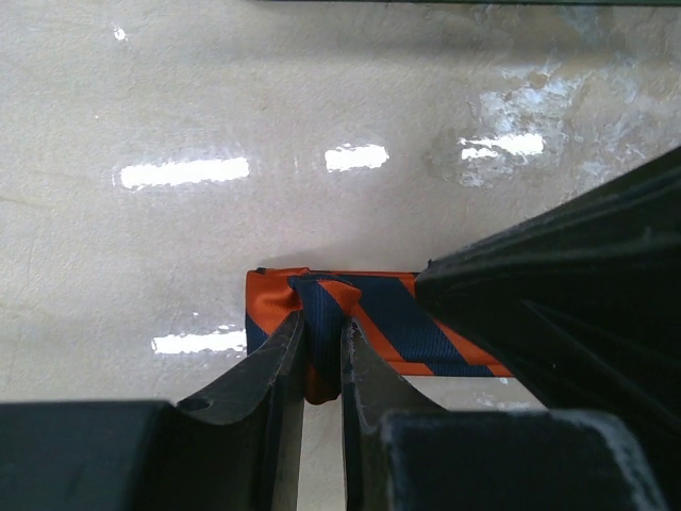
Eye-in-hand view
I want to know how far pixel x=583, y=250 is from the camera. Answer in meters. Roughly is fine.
0.07 meters
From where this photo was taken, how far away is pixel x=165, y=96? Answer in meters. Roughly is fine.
0.17 meters
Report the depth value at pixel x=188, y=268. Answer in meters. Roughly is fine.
0.17 meters
